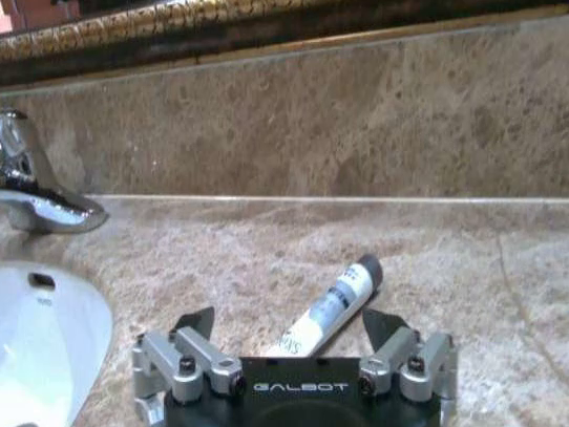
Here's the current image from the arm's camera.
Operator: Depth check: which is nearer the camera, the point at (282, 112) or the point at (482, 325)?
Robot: The point at (482, 325)
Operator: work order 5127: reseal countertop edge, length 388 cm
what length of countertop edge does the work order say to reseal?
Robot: the work order says 388 cm.
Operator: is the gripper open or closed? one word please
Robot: open
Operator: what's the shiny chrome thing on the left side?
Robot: it's a faucet.
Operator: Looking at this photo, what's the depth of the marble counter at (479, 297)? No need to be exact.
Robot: 25 centimetres
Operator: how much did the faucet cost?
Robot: i can't tell what the faucet cost from a photo.
